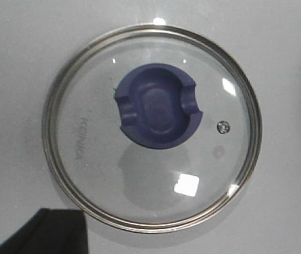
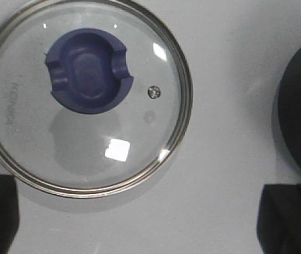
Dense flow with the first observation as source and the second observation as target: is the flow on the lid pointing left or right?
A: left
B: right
A
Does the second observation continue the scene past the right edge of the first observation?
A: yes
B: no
A
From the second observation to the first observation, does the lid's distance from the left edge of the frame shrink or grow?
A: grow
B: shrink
A
